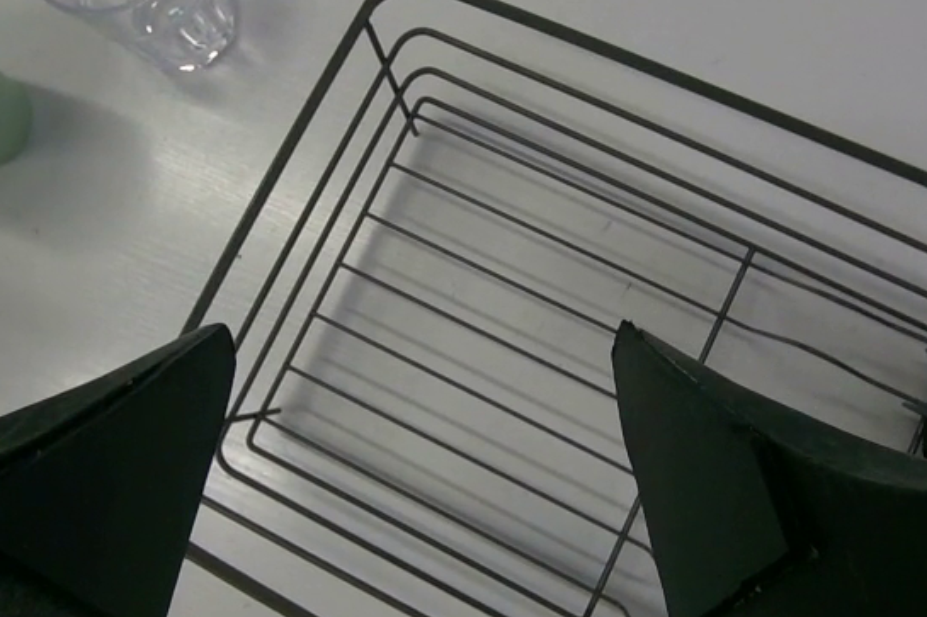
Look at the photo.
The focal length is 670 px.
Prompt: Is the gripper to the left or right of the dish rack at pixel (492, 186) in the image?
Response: left

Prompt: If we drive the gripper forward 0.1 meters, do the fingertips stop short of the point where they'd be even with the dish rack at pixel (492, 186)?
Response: yep

